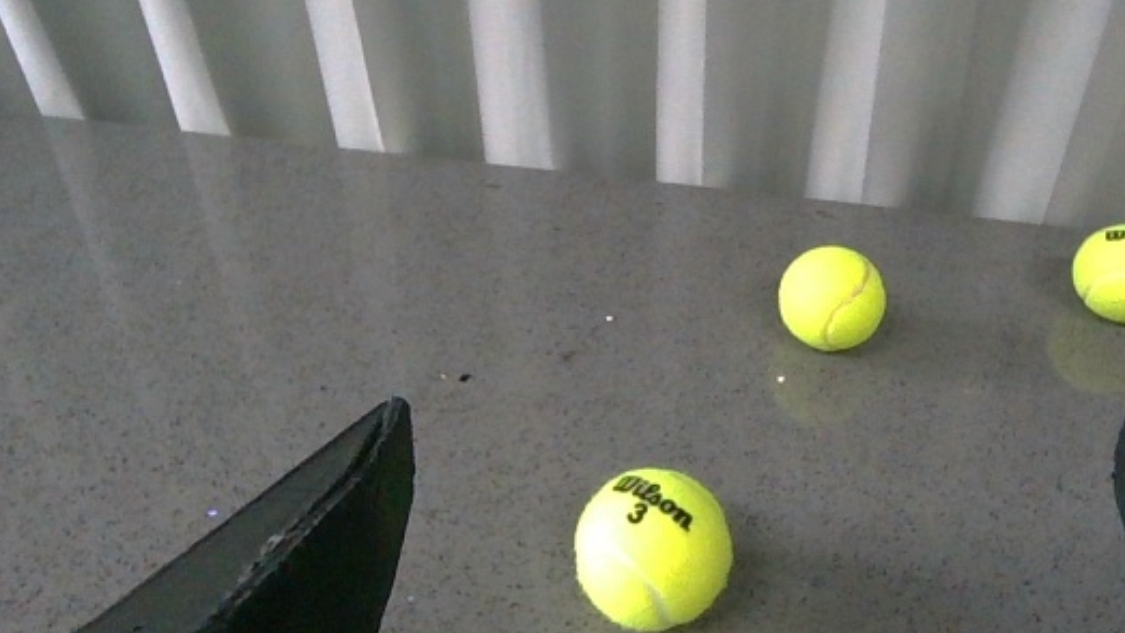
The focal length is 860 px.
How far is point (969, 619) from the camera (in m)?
0.391
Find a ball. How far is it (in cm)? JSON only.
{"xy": [652, 543], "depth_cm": 34.7}
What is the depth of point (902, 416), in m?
0.507
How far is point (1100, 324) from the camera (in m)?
0.602
